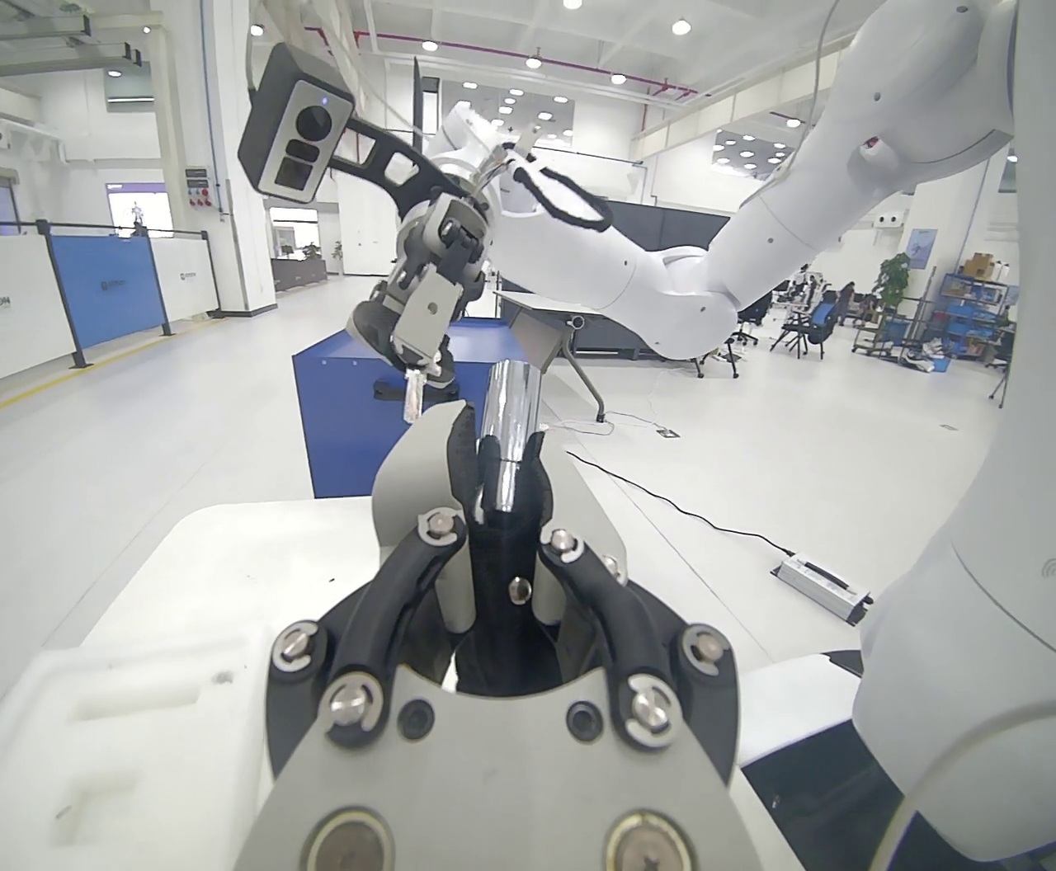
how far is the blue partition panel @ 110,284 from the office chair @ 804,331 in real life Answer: 329.6 inches
